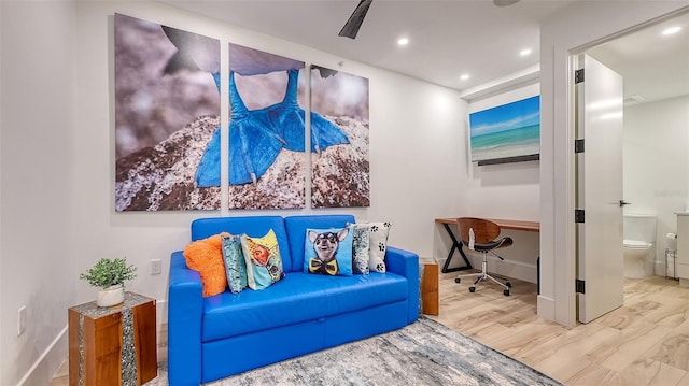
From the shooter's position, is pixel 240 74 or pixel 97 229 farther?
pixel 240 74

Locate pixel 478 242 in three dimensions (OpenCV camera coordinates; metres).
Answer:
(1.50, 0.55, 3.37)

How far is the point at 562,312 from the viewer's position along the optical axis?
2500mm

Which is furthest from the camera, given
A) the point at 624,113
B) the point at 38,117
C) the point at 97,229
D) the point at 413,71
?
the point at 624,113

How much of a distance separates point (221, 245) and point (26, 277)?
3.12ft

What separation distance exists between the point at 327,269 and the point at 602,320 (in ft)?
7.81

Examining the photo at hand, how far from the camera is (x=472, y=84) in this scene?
4168mm

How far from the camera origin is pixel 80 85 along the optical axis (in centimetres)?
217

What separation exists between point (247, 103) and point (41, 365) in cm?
220

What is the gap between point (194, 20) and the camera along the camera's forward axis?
8.32ft

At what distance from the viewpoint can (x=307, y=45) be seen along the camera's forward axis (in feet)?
10.1

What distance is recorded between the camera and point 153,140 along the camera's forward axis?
235 cm

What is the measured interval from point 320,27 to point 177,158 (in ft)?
5.61

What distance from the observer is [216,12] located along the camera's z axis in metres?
2.51

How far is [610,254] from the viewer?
2732 mm

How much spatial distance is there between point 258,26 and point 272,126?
0.90 m

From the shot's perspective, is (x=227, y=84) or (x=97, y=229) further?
(x=227, y=84)

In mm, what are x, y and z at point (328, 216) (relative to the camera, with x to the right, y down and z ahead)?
(-148, 225, 2863)

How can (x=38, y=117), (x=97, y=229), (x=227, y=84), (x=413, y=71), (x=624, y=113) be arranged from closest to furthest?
(x=38, y=117) → (x=97, y=229) → (x=227, y=84) → (x=413, y=71) → (x=624, y=113)

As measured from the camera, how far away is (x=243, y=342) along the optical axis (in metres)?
1.78

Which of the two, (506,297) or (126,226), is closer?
(126,226)

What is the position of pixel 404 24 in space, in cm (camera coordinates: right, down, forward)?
(54, -153, 272)

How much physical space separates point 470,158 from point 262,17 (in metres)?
3.27
